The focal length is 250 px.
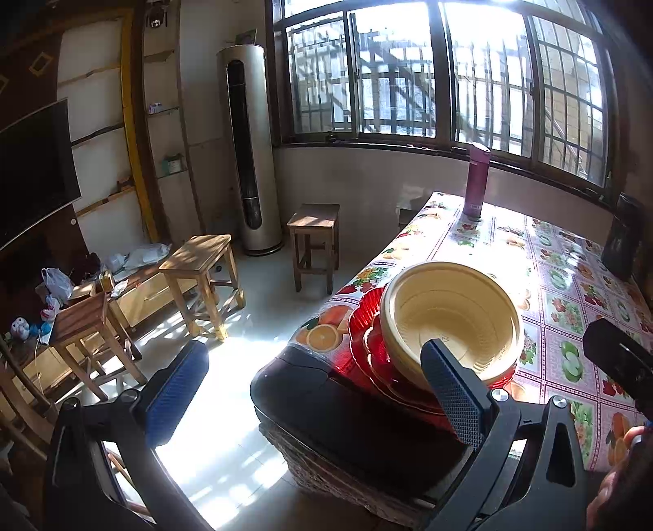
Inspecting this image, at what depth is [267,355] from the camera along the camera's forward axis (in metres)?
1.185

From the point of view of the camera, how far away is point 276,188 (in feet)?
6.337

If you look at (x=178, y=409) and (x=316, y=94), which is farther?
(x=316, y=94)

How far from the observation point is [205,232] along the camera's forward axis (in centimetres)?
182.7

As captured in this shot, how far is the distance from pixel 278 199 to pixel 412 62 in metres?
1.538

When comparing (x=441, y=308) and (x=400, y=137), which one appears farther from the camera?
(x=400, y=137)

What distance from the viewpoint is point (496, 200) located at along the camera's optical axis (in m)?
1.126

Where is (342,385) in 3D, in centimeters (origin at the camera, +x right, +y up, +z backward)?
(3.0, -12.1, -23.9)

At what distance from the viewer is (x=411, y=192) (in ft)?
4.751

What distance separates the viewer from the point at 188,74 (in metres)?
1.204

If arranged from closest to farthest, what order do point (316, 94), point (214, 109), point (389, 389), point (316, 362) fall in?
point (389, 389), point (316, 362), point (214, 109), point (316, 94)

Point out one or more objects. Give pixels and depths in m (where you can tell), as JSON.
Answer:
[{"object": "fruit-patterned table", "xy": [551, 286]}, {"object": "purple flask", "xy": [475, 182], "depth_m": 0.587}, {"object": "TV", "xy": [33, 172]}, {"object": "tall air conditioner", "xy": [249, 151], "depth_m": 1.604}]

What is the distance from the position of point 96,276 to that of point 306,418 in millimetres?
1596

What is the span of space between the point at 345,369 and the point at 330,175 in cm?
167.4

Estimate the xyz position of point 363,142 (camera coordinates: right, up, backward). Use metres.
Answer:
(0.341, 0.858, -1.548)

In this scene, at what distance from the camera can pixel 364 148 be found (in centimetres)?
149.1

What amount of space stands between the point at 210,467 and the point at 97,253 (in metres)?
1.518

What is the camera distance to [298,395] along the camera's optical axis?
232 millimetres
